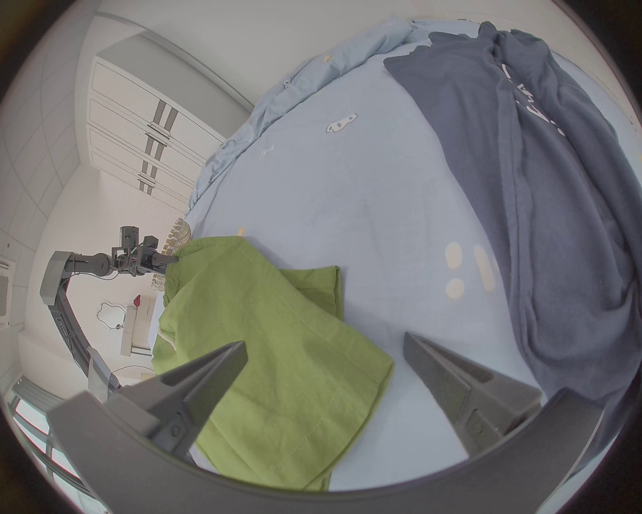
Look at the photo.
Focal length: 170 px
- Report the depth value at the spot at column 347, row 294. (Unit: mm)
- 118 mm
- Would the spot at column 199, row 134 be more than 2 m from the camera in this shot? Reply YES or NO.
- NO
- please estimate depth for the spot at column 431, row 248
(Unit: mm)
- 94 mm
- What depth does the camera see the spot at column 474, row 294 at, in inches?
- 2.8 in
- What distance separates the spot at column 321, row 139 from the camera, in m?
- 0.230 m
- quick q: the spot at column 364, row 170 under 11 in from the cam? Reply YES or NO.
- YES
